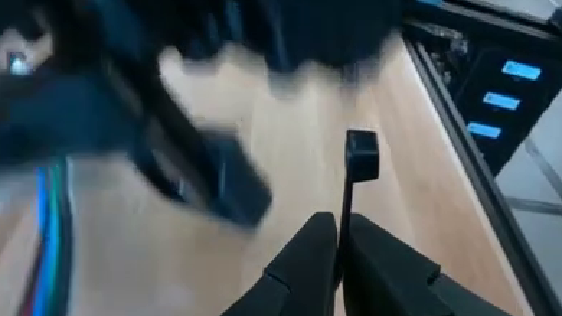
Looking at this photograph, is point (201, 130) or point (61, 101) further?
point (201, 130)

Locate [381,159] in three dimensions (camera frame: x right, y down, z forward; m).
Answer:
(0.061, 0.001, 0.281)

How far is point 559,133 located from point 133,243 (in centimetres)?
259.6

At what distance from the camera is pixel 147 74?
130 mm

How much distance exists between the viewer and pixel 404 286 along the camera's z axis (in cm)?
6.8

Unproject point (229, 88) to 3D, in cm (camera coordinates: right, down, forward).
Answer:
(-3.2, -4.4, 29.8)

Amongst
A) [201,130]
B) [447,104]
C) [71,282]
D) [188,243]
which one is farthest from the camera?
[447,104]

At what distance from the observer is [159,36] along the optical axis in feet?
0.381

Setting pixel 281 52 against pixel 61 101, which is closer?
pixel 281 52

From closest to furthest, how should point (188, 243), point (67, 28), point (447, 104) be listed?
point (67, 28), point (188, 243), point (447, 104)

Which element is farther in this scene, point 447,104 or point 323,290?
point 447,104

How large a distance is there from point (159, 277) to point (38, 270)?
0.043 m

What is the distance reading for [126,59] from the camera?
4.65 inches

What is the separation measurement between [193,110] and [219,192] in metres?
0.123

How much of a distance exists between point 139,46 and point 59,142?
3.1cm

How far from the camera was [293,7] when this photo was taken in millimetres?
87

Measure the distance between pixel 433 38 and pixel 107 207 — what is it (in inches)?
15.59

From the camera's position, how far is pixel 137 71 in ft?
0.407

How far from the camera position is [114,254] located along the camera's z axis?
18.5 cm

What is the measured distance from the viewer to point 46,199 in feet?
0.645

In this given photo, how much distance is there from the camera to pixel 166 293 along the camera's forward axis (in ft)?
0.582

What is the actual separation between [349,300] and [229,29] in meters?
0.065

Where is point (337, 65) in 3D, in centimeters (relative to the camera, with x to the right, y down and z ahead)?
(1.2, -1.9, 9.8)
